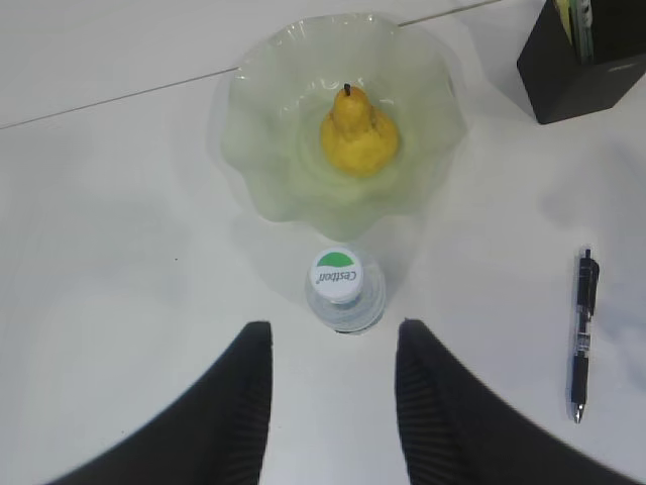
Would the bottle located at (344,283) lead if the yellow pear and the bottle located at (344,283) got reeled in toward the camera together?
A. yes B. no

A

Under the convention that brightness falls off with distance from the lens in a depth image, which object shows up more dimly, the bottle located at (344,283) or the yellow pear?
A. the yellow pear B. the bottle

A

